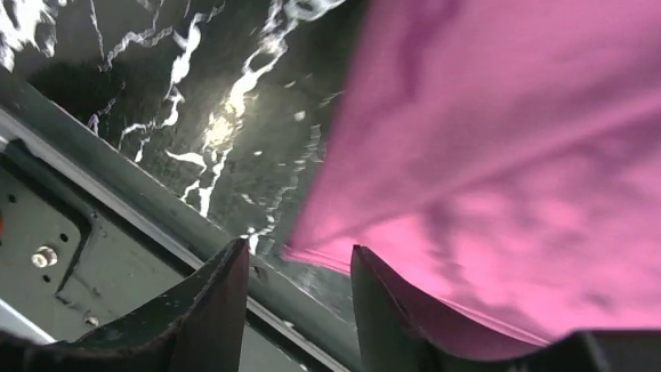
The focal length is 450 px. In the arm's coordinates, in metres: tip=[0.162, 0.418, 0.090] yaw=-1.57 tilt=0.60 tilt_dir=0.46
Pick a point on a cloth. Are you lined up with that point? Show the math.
Cloth: at (492, 164)
Going straight down, the gripper lands at: (341, 188)
Offset right in the image ~ 0.066 m
Offset up in the image ~ 0.016 m
Image right, in the arm's axes = (cos(yaw), sin(yaw)) = (cos(-1.57), sin(-1.57)) = (0.001, -1.000)
Image up, in the arm's axes = (-sin(yaw), cos(yaw)) = (1.000, 0.001)
Move = offset right * image right + offset up * image up = 0.066 * (0.001, -1.000) + 0.016 * (1.000, 0.001) = (0.016, -0.066) m
Goal = tip + move = (0.162, 0.418) + (0.016, -0.066) = (0.178, 0.352) m
Distance to move = sqrt(0.016**2 + (-0.066)**2) = 0.068 m
Lined up (within 0.02 m)? 0.068 >= 0.02, so no
